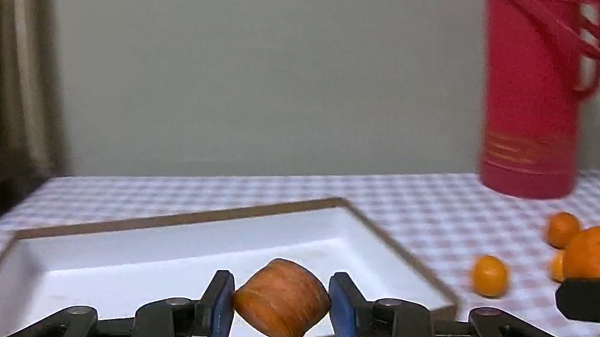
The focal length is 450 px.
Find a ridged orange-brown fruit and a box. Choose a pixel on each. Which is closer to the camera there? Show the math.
Ridged orange-brown fruit: at (282, 300), depth ≈ 13.9 cm
Box: at (379, 241), depth ≈ 37.4 cm
Comparison: 13.9 < 37.4
Closer to the camera: ridged orange-brown fruit
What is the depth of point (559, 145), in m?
0.510
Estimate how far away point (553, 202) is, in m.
0.516
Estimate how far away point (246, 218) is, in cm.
42.5
